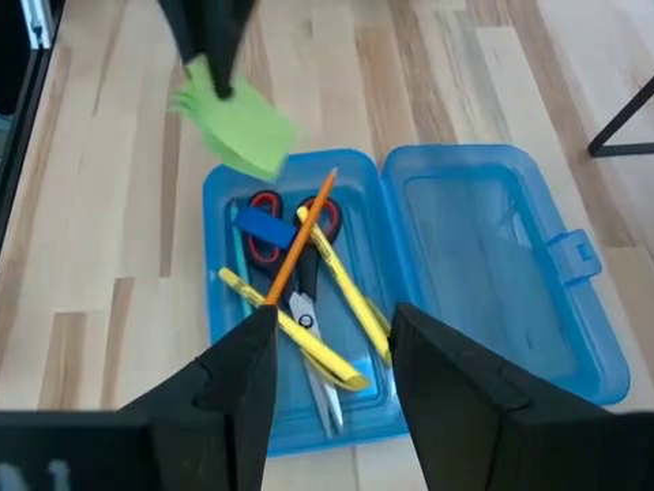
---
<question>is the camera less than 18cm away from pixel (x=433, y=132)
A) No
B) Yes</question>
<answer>A</answer>
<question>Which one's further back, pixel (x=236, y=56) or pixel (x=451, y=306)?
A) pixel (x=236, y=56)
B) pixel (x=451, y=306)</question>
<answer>B</answer>
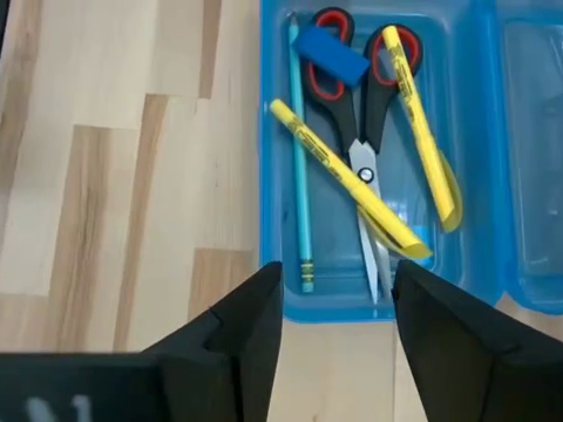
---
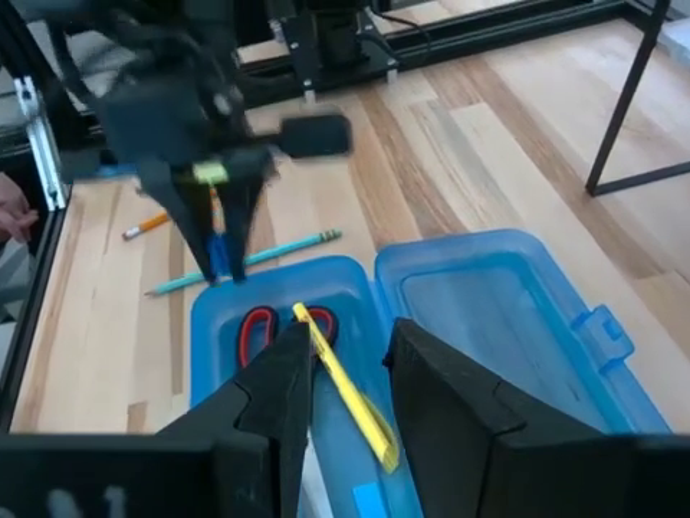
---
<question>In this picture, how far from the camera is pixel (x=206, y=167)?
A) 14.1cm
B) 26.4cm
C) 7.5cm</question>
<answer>B</answer>
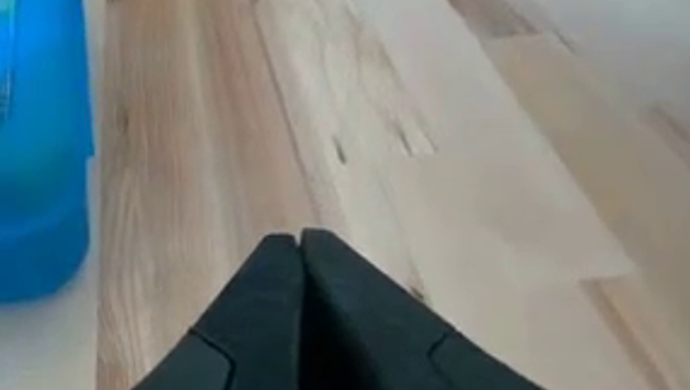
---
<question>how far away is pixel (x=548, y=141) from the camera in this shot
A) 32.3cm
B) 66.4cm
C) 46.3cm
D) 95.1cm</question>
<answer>A</answer>
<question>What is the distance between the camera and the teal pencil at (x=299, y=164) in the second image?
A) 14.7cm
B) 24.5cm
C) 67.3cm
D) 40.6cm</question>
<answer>B</answer>
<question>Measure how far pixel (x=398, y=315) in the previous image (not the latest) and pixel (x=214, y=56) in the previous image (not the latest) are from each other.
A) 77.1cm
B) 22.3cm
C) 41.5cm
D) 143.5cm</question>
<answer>B</answer>
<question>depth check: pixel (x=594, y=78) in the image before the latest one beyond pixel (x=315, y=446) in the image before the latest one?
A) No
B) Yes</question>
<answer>B</answer>
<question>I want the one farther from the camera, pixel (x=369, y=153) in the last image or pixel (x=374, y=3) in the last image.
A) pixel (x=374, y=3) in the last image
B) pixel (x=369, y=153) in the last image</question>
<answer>A</answer>
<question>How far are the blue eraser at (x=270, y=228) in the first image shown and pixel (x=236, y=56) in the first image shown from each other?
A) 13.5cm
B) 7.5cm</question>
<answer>A</answer>
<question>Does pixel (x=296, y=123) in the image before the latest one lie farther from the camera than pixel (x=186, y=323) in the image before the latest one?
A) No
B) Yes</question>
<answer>A</answer>
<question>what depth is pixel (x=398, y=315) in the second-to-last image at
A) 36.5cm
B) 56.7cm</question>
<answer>A</answer>
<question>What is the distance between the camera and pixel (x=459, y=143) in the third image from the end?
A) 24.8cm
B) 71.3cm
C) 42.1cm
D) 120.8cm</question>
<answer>A</answer>
